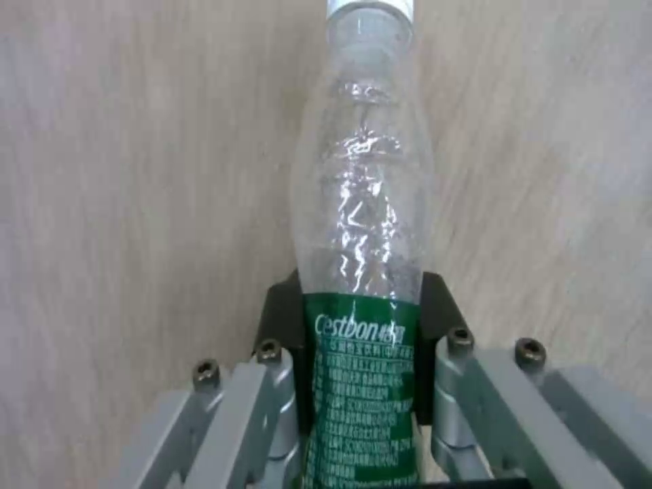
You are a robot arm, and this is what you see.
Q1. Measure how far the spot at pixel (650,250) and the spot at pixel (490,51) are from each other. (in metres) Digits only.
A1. 0.137

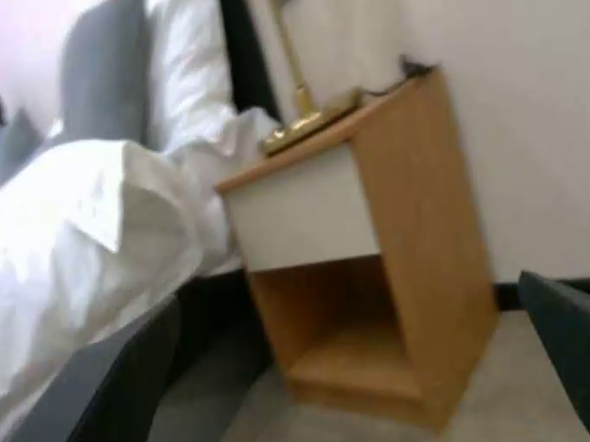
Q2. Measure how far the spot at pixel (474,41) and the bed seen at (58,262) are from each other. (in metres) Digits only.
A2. 0.792

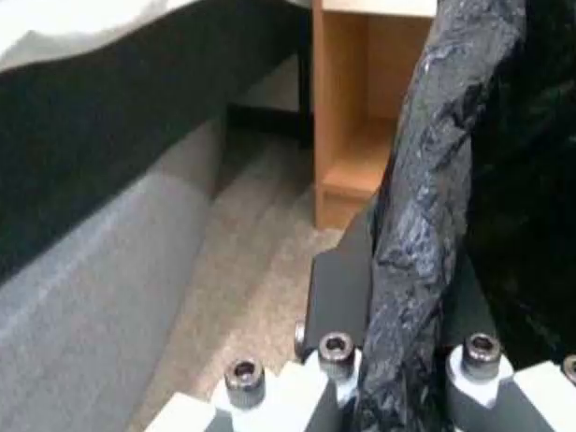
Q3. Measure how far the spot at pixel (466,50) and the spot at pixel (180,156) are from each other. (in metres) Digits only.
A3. 0.562

